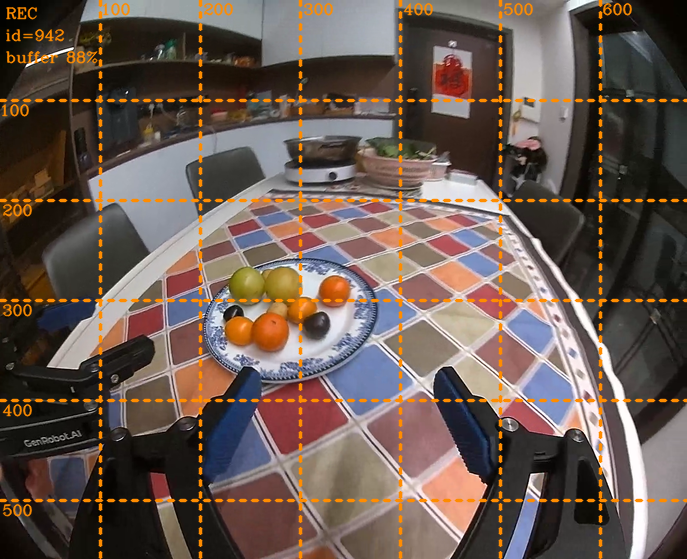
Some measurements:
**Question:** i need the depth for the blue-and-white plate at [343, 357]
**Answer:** 26.1 cm.

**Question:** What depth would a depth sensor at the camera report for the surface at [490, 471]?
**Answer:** 5.8 cm.

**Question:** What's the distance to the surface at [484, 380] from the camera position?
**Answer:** 24.9 cm.

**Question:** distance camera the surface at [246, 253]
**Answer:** 45.8 cm.

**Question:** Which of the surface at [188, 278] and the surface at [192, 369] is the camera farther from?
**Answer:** The surface at [188, 278].

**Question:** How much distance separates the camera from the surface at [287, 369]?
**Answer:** 25.1 cm.

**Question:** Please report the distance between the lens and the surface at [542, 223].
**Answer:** 58.5 cm.

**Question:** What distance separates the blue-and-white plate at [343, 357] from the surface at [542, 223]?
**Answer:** 69.8 cm.

